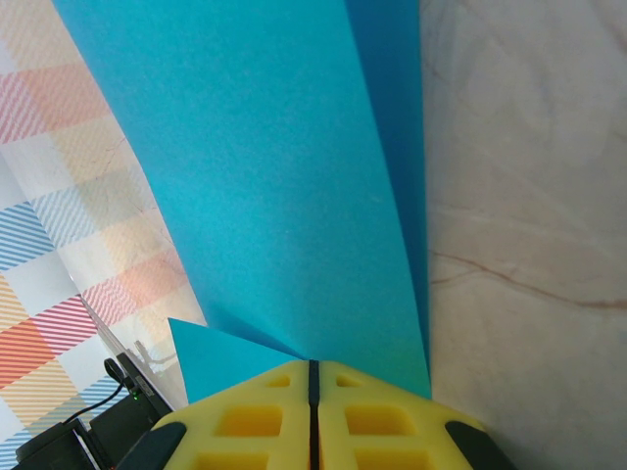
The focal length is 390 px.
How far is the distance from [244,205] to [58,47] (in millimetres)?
109

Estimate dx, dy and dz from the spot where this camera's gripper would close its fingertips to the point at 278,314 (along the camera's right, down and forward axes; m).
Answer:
(-0.009, -0.016, 0.003)

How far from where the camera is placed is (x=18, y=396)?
0.628 meters

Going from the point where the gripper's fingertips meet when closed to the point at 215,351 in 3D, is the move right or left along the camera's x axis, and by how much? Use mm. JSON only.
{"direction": "left", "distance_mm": 31}

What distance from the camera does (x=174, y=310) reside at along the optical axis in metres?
0.184

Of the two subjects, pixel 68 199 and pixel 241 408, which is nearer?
pixel 241 408

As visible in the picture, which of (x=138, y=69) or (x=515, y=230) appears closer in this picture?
(x=515, y=230)

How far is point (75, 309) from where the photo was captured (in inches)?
26.27

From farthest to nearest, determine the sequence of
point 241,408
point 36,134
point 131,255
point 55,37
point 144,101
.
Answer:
point 36,134, point 131,255, point 55,37, point 144,101, point 241,408

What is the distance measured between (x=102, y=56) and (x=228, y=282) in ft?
0.225

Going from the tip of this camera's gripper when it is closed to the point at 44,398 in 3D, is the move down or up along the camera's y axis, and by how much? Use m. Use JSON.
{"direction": "down", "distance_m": 0.243}

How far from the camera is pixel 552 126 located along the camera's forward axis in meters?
0.036

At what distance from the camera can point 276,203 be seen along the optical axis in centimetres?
7.3

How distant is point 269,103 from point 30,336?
0.747m

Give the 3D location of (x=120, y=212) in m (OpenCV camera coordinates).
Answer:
(-0.086, -0.011, 0.175)

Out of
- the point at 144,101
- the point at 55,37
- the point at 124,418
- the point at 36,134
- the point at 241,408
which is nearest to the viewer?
the point at 241,408

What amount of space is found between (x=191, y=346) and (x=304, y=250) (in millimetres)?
74

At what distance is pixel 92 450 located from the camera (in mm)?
400

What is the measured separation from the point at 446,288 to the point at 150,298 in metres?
0.193

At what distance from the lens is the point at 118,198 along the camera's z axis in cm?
16.8

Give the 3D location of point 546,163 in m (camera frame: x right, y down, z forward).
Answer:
(0.024, -0.007, 0.038)

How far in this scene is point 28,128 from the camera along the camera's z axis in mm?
263

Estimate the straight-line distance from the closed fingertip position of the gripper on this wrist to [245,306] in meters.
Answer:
0.029

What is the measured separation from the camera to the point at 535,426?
54mm

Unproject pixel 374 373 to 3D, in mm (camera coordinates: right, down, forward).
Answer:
(13, 28, 78)

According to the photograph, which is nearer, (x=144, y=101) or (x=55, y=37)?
(x=144, y=101)

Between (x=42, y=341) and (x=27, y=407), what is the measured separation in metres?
0.115
